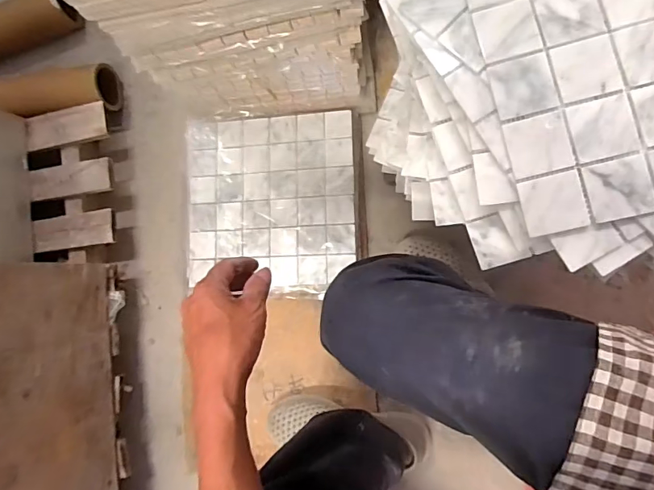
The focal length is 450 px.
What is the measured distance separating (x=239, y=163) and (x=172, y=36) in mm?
276

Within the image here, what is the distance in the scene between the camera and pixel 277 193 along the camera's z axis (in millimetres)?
812

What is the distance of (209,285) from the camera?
1.272ft

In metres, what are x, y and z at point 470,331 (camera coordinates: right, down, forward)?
(0.109, 0.065, 0.347)

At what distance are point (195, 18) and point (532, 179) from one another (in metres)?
0.436

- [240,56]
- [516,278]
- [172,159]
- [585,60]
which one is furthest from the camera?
[172,159]

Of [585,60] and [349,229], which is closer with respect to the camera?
[585,60]

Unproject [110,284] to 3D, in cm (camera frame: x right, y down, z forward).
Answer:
(-39.0, 6.7, 83.5)

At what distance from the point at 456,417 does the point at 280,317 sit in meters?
0.511

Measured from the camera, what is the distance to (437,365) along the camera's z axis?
1.134ft

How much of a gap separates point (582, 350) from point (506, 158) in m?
0.165

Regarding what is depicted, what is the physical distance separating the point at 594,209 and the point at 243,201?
0.586m

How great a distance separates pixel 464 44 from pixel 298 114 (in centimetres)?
49.1

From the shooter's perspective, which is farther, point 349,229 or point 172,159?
point 172,159

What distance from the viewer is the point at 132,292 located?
879mm

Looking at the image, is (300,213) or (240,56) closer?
(240,56)

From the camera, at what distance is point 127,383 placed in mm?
883

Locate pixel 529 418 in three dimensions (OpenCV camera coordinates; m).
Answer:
(0.148, 0.125, 0.336)

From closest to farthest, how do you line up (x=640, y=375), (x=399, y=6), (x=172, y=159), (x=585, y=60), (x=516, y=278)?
1. (x=640, y=375)
2. (x=585, y=60)
3. (x=399, y=6)
4. (x=516, y=278)
5. (x=172, y=159)

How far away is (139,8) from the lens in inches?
21.17

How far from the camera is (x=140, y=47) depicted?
23.58 inches

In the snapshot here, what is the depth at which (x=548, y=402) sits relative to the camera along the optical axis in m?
0.329

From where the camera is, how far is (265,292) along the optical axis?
1.408ft
